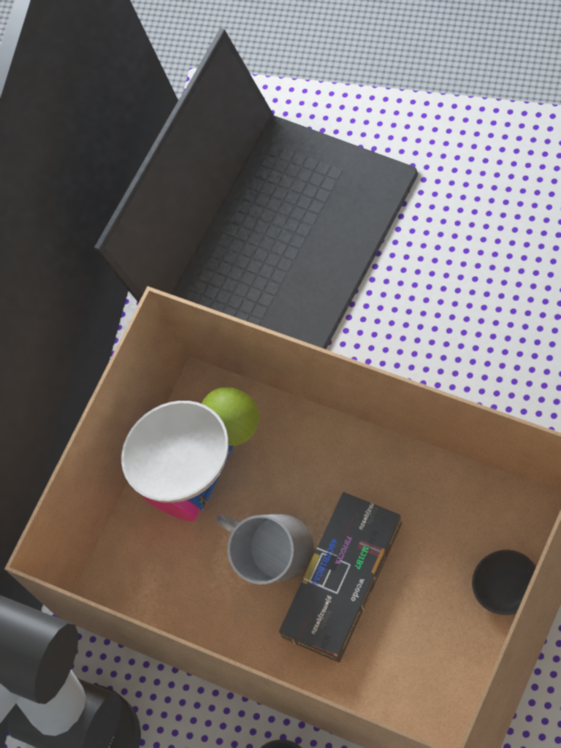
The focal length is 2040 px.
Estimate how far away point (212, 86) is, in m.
2.715
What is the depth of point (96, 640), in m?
2.642
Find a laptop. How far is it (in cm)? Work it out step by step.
Location: (253, 209)
Edges: (151, 148), (366, 272)
Span in pixels = √((366 - 151)² + (272 - 148)²) = 248 px
Physical span ≈ 34.2 cm
Distance = focal length · physical span / span in pixels = 2040 · 34.2 / 248 = 281.3 cm
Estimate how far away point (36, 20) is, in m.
2.526
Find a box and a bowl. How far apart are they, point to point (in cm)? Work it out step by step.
Box: at (340, 577), depth ≈ 256.4 cm
Bowl: at (502, 581), depth ≈ 255.8 cm
Difference across the image ≈ 20.4 cm
Depth difference = 256.4 - 255.8 = 0.6 cm
Straight-line distance = √(difference across the image² + depth difference²) = √(20.4² + 0.6²) = 20.4 cm
